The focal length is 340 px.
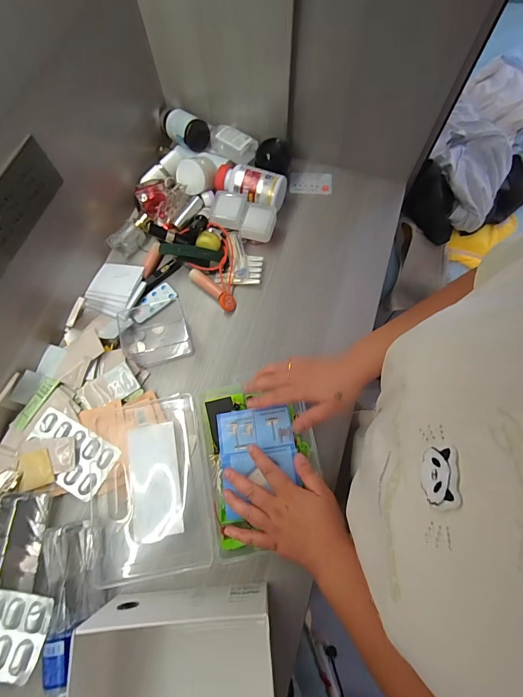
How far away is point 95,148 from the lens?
64.8 centimetres

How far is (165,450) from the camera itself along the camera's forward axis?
49.3cm

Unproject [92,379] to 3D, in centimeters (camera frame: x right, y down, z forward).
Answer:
(-26.7, 5.0, 53.9)

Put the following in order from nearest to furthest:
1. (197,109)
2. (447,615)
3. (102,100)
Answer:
1. (447,615)
2. (102,100)
3. (197,109)

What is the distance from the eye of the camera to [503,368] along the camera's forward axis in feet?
0.69

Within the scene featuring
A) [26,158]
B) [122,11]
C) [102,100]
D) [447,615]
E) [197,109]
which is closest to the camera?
[447,615]

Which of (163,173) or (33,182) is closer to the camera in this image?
(33,182)

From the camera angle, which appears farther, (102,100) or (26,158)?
(102,100)

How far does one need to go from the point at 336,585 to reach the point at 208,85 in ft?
2.58

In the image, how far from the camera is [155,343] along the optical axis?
1.916 ft

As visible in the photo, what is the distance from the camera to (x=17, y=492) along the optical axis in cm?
48.2

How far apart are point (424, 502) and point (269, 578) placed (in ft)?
1.05

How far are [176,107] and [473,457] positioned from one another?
761 mm

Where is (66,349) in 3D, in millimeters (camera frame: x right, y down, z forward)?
(-314, 2, 552)

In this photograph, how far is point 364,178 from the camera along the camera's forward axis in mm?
692

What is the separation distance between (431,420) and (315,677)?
0.69 metres

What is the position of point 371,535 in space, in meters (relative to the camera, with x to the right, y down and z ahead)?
(0.103, 0.176, 0.320)

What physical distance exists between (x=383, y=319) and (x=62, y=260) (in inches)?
31.35

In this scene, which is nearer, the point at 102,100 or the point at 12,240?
the point at 12,240

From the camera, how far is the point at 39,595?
0.41 metres

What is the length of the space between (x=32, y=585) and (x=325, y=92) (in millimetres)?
887

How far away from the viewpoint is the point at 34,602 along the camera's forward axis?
408mm

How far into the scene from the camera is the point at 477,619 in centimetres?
19.0
